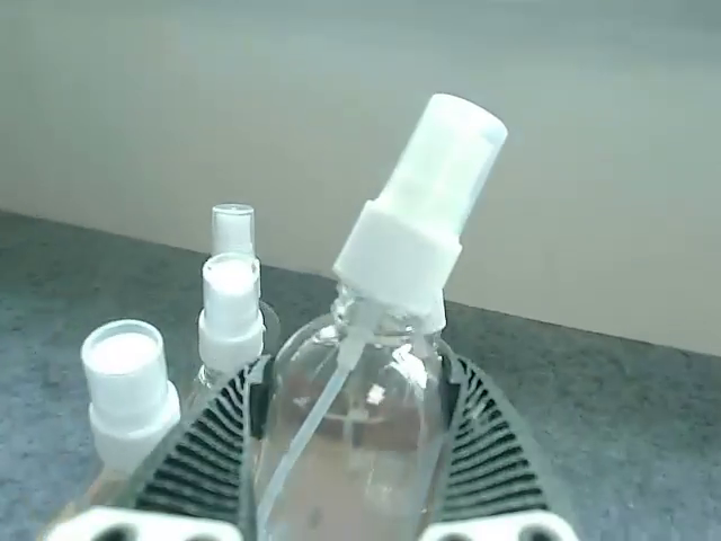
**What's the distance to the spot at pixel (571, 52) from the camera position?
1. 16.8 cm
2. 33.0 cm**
2

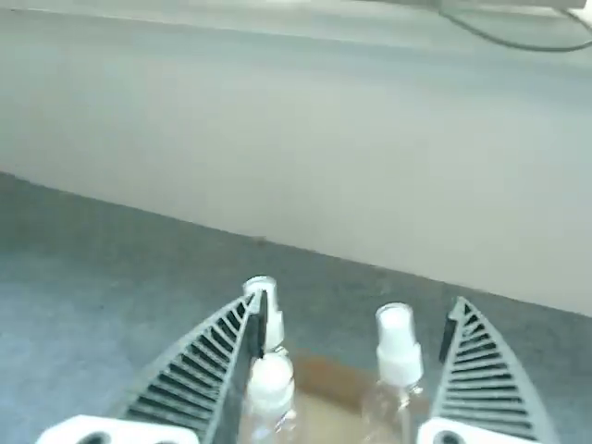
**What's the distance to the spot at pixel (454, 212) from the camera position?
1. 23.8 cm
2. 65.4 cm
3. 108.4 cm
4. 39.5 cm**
4

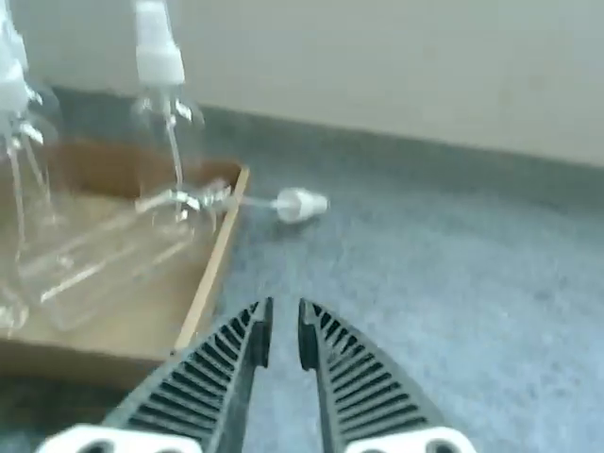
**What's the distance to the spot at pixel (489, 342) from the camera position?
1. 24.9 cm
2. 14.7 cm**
1

